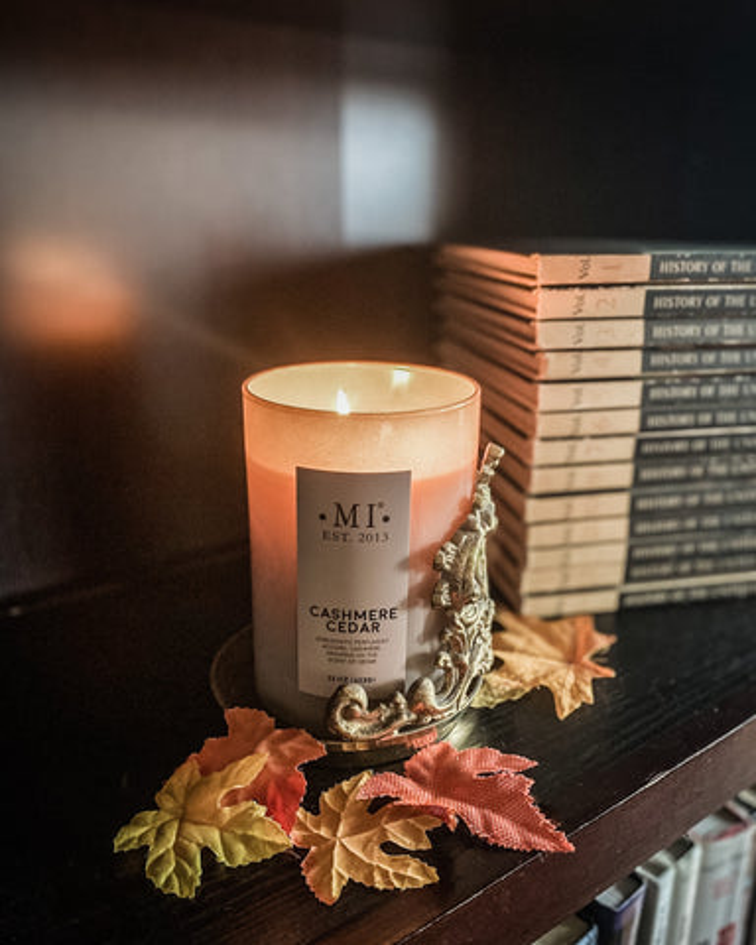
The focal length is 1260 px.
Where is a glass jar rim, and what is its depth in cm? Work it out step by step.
Pixel: (361, 367)
Edges: (243, 386), (479, 388)
Size in pixels = √((479 - 243)² + (388 - 386)²) = 236 px
Physical size ≈ 9.2 cm
Depth = focal length × physical size / size in pixels = 1260 × 9.2 / 236 = 49.1 cm
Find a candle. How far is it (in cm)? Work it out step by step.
Pixel: (349, 524)
Edges: (317, 729), (377, 363)
Size in pixels = √((377 - 317)² + (729 - 363)²) = 371 px
Physical size ≈ 13.3 cm
Depth = focal length × physical size / size in pixels = 1260 × 13.3 / 371 = 45.2 cm
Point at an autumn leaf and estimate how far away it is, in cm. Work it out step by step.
Pixel: (473, 794)
Edges: (377, 774), (571, 845)
Size in pixels = √((571 - 377)² + (845 - 774)²) = 207 px
Physical size ≈ 7.2 cm
Depth = focal length × physical size / size in pixels = 1260 × 7.2 / 207 = 43.8 cm
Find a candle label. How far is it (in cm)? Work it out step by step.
Pixel: (353, 579)
Edges: (351, 682), (353, 473)
Size in pixels = √((353 - 351)² + (682 - 473)²) = 209 px
Physical size ≈ 7.4 cm
Depth = focal length × physical size / size in pixels = 1260 × 7.4 / 209 = 44.6 cm
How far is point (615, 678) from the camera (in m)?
0.515
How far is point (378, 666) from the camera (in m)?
0.455
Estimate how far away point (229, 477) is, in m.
0.621
